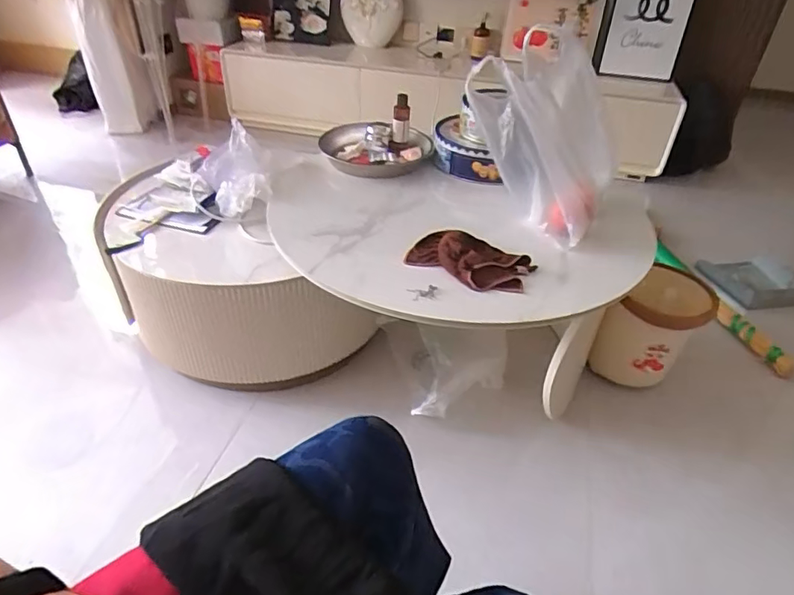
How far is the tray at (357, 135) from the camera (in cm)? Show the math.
Endpoints: (320, 149), (434, 149)
Physical span ≈ 27.5 cm
Span in pixels = 434 - 320 = 114 px
Focal length ≈ 520 px
Depth = focal length * physical span / span in pixels = 520 * 27.5 / 114 = 125.4 cm
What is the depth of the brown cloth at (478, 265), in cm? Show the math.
Endpoints: (410, 249), (523, 291)
Physical span ≈ 21.3 cm
Span in pixels = sqrt((523 - 410)^2 + (291 - 249)^2) = 121 px
Depth = focal length * physical span / span in pixels = 520 * 21.3 / 121 = 91.5 cm
